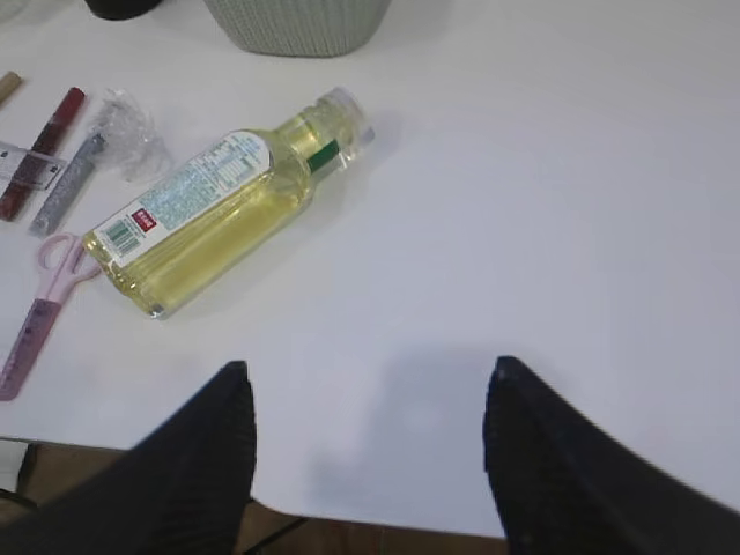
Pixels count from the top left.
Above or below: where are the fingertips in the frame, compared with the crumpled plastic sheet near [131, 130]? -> below
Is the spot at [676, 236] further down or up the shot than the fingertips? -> up
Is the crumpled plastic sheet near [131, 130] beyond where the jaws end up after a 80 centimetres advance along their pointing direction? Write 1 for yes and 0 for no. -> 0
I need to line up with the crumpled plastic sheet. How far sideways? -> 17.8 centimetres to the left
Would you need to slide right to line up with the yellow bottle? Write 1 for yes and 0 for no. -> 0
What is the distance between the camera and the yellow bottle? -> 35.8 centimetres
